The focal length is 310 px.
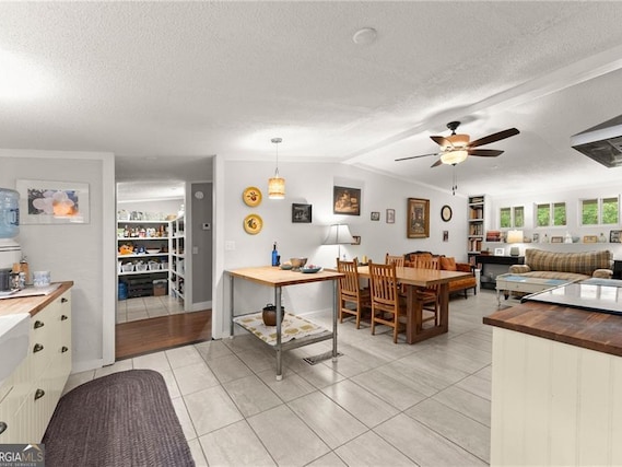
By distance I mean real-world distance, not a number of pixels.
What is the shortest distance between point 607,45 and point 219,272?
3881 millimetres

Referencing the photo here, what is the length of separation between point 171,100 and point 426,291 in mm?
3752

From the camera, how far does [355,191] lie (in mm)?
5176

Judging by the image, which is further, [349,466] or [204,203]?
[204,203]

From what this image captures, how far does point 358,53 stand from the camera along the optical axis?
1702 millimetres

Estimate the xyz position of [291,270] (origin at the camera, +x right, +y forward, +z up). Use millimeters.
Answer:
(-219, 3585, -431)

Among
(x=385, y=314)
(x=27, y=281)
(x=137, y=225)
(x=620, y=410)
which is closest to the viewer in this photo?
(x=620, y=410)

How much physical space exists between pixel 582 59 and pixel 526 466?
7.63 feet

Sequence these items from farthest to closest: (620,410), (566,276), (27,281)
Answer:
(566,276) → (27,281) → (620,410)

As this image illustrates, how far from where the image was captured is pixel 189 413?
2.26 m

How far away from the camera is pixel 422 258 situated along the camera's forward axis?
16.7ft

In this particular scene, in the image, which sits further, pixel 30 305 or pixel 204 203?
pixel 204 203

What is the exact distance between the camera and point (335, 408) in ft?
7.39

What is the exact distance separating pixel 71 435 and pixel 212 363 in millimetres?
1200

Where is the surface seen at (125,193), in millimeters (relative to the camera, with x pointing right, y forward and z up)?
(-3688, 6317, 809)

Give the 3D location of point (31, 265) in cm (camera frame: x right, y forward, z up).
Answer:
(-259, 298, -29)

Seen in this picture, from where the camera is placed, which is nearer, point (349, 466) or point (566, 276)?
point (349, 466)

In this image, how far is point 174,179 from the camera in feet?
16.7

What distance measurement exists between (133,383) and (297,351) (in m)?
1.53

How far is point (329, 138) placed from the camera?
3.43 m

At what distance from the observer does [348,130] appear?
3.18 m

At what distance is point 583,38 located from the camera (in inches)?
65.8

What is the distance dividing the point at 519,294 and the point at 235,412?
5.78 m
